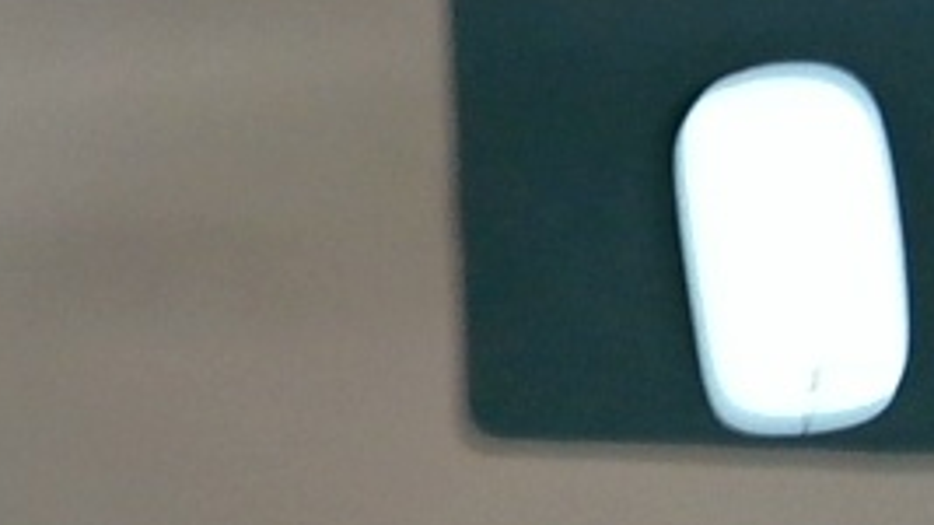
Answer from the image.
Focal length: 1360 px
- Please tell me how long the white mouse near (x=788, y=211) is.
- 11.4 centimetres
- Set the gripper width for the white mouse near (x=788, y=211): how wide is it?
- 5.9 centimetres
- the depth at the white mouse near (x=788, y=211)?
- 38.9 centimetres
